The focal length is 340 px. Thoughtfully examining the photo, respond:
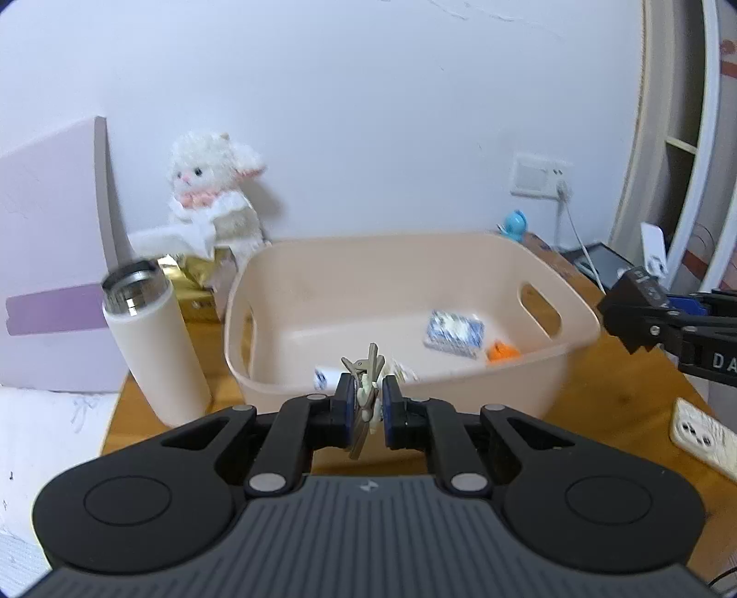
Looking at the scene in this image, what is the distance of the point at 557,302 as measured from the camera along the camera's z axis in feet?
0.995

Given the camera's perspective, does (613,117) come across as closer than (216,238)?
No

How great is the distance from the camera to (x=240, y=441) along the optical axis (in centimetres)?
7.9

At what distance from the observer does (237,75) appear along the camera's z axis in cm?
43.9

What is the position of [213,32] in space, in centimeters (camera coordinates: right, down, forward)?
(-25.3, -43.1, 38.4)

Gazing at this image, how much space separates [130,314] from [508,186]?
2.248 feet

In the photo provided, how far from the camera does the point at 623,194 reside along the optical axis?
0.711m

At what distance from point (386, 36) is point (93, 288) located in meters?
0.669

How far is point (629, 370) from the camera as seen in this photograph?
35.4 centimetres

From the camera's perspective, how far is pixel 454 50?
0.477 metres

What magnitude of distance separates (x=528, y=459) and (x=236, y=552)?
0.060 m

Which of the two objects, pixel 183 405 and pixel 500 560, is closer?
pixel 500 560

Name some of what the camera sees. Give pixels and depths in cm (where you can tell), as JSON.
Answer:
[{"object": "plush lamb", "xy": [214, 203], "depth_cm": 43.7}, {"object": "power strip", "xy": [703, 435]}, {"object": "cream thermos", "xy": [155, 345], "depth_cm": 22.6}, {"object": "round wooden table", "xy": [613, 396], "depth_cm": 32.1}, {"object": "gold box", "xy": [194, 281], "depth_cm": 39.9}, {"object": "beige plastic basket", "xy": [465, 387], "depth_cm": 20.6}]

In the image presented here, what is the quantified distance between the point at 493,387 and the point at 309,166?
0.487 meters

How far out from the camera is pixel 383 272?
15.05 inches

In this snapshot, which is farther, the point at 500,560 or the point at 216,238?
the point at 216,238

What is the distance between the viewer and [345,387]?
0.396 feet

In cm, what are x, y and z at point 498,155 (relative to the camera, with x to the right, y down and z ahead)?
(25.3, -28.7, 60.7)
